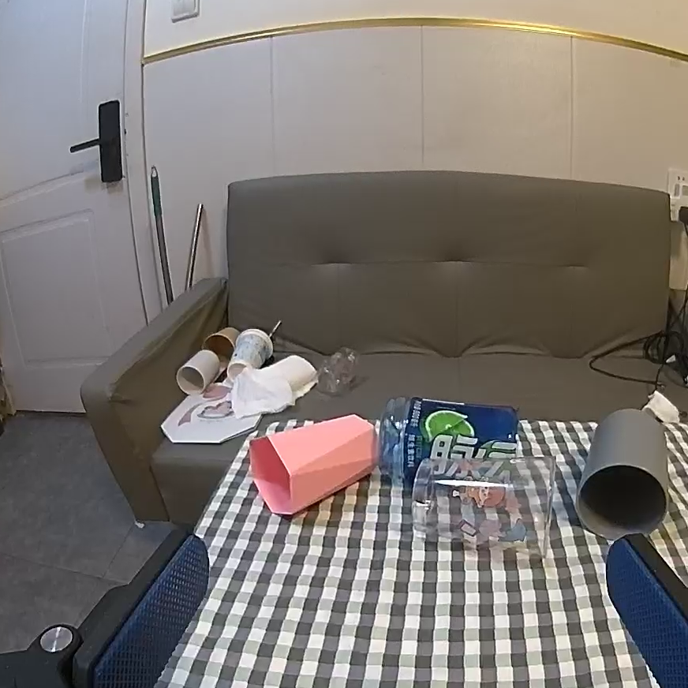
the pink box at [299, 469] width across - 5.8 centimeters.
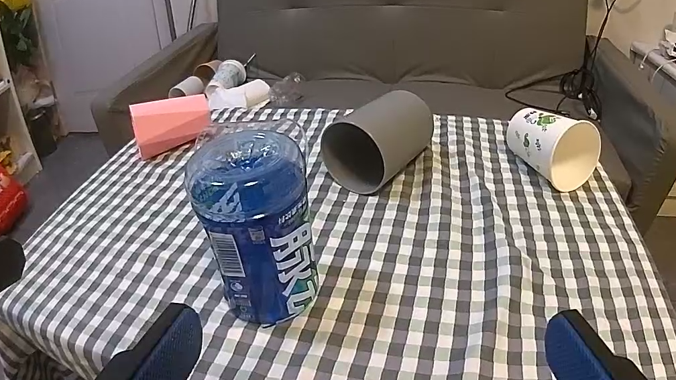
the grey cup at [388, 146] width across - 6.6 centimeters.
